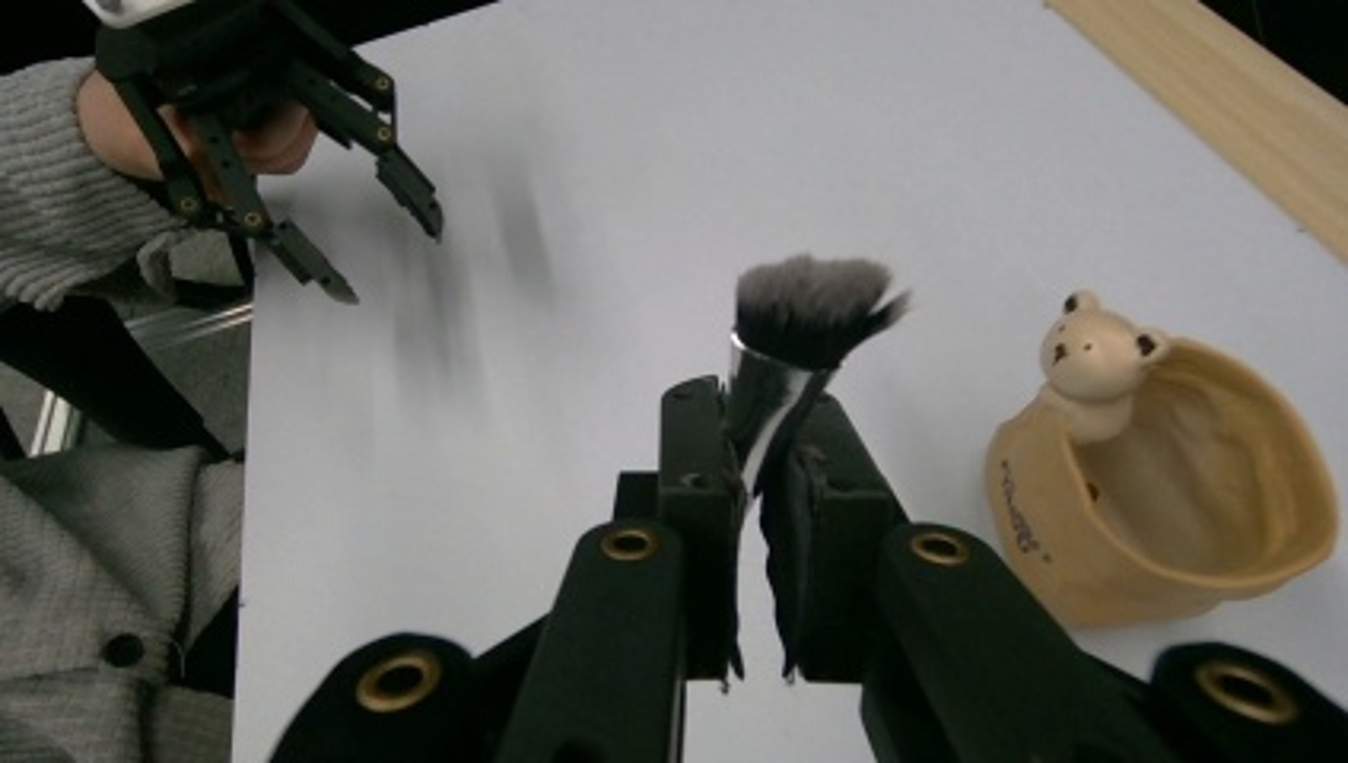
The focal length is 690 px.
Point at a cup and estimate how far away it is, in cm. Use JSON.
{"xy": [1171, 478], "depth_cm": 23.7}
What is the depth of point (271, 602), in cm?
29.4
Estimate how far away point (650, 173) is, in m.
0.385
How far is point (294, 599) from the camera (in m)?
0.292
